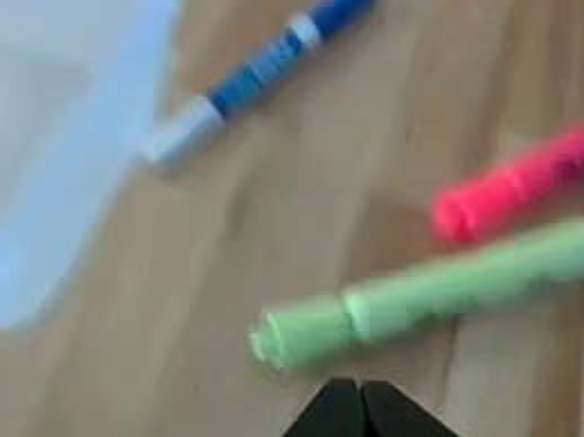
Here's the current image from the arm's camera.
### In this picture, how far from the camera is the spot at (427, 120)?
11.4 in

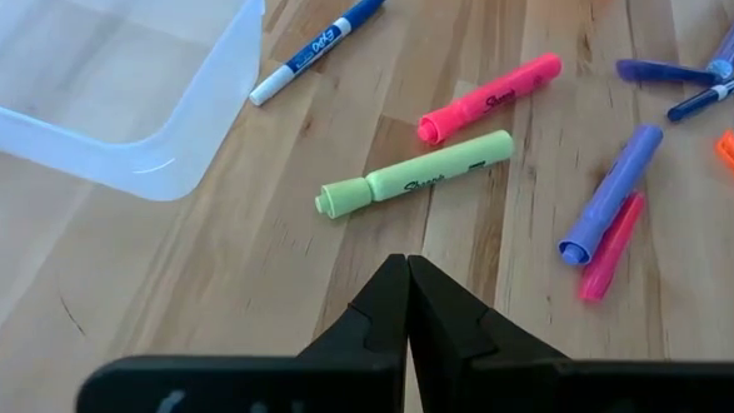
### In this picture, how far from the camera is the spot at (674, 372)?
1.4 in

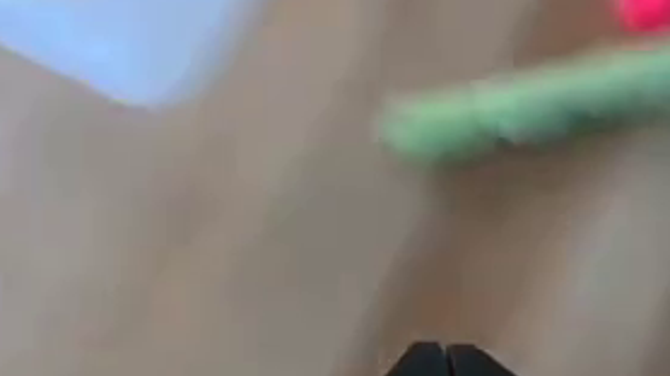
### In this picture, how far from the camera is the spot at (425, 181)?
9.0 in

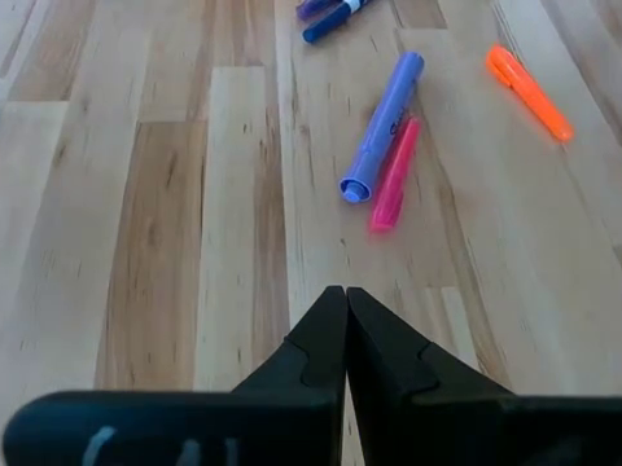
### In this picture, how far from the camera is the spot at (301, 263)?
8.6 in

